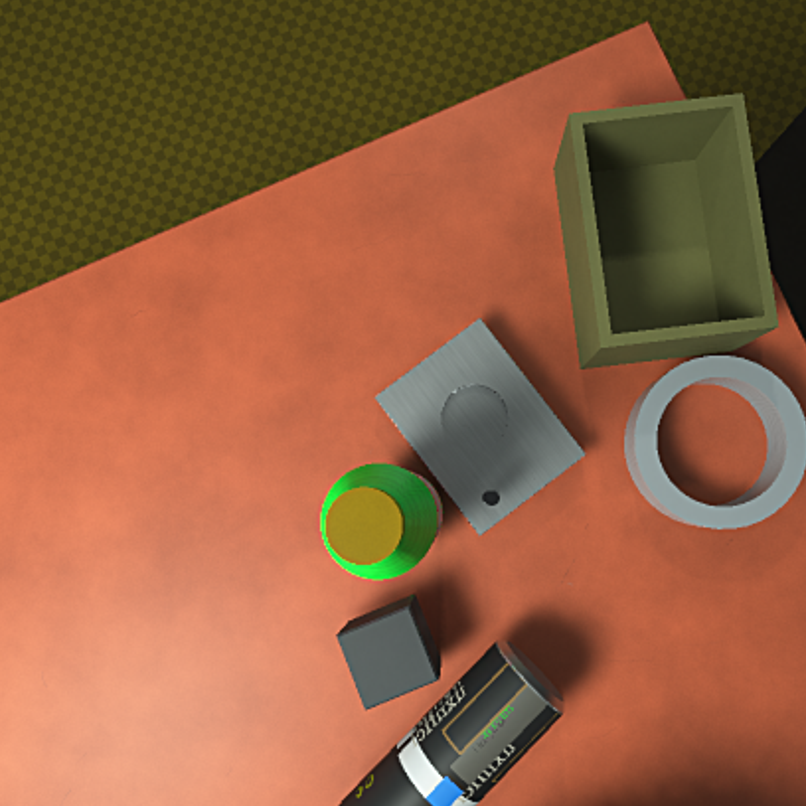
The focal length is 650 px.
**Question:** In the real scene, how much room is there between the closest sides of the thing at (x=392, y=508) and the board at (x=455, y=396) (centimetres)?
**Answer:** 0.4

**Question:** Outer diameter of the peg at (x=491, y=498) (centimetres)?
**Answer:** 0.8

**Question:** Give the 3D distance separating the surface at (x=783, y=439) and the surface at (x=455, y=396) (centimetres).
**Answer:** 19.5

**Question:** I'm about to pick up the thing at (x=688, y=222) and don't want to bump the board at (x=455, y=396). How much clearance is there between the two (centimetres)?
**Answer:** 3.3

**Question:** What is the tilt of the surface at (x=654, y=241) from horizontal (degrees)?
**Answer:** 0

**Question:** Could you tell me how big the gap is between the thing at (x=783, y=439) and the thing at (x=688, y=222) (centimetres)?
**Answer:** 0.5

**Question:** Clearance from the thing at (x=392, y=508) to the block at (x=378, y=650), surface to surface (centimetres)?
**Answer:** 2.3

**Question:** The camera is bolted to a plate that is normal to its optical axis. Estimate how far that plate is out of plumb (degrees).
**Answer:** 81

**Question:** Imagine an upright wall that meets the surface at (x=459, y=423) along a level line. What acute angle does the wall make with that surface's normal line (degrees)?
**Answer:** 0

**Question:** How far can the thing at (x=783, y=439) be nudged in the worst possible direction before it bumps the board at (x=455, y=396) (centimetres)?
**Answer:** 2.7

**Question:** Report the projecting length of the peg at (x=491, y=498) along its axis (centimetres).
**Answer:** 3.2

